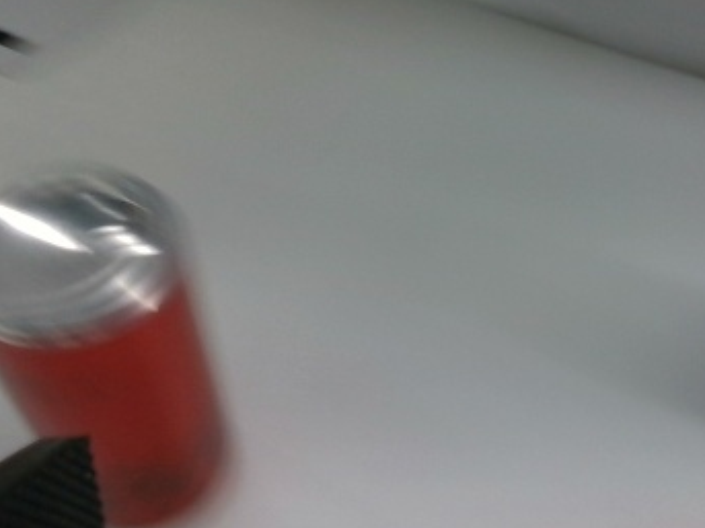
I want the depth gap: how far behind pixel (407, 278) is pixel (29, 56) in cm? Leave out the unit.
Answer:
8.5
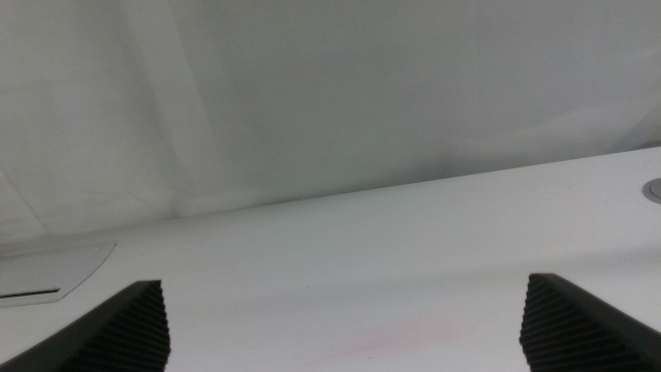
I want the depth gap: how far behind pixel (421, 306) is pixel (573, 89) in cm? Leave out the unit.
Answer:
14.9
